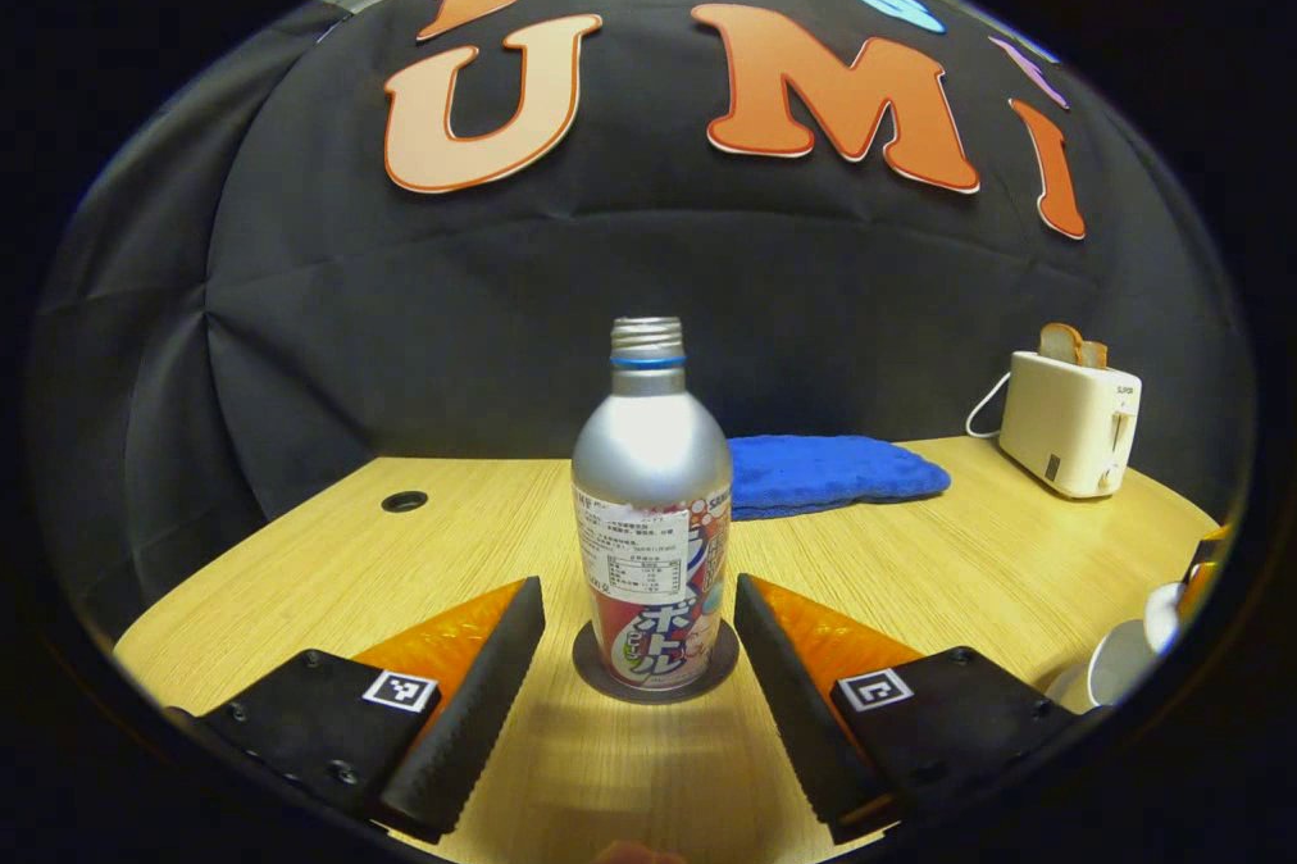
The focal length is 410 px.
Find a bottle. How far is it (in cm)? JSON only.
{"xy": [650, 450], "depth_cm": 11.8}
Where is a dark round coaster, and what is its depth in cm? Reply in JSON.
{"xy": [587, 655], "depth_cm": 17.1}
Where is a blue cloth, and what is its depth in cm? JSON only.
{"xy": [799, 473], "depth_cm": 32.3}
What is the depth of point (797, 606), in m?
0.12
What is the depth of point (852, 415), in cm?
45.0
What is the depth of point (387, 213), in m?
0.36
